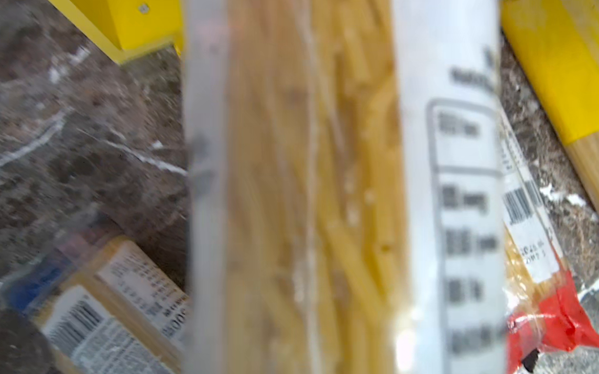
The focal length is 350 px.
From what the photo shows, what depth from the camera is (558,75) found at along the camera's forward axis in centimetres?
27.5

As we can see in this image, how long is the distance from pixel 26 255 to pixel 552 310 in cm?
40.2

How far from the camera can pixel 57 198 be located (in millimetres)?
339

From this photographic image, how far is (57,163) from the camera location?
0.348m

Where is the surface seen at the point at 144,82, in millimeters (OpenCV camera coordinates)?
(-142, -93, 356)

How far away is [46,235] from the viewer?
33.2 cm

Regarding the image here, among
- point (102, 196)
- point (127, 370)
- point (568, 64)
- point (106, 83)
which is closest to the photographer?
point (127, 370)

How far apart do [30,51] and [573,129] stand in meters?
0.506

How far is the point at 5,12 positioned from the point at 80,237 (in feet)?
0.909

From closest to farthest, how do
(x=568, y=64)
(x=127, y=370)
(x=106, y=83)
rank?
(x=127, y=370), (x=568, y=64), (x=106, y=83)

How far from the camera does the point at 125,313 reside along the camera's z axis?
0.815 ft

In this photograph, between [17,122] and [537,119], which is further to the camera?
[17,122]

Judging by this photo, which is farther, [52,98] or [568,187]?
[52,98]

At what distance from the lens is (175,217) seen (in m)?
0.319

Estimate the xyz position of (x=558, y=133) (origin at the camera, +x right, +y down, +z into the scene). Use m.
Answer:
(0.227, -0.044, 0.277)

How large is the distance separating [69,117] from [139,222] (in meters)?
0.121

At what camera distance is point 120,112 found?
35.2 cm

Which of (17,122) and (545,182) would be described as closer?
(545,182)

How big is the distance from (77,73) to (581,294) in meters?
0.483

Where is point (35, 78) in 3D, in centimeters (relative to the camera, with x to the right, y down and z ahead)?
(-24.5, -9.6, 37.4)

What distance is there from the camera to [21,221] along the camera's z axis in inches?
13.30

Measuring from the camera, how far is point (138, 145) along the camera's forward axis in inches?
13.42

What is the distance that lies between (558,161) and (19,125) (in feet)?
1.596
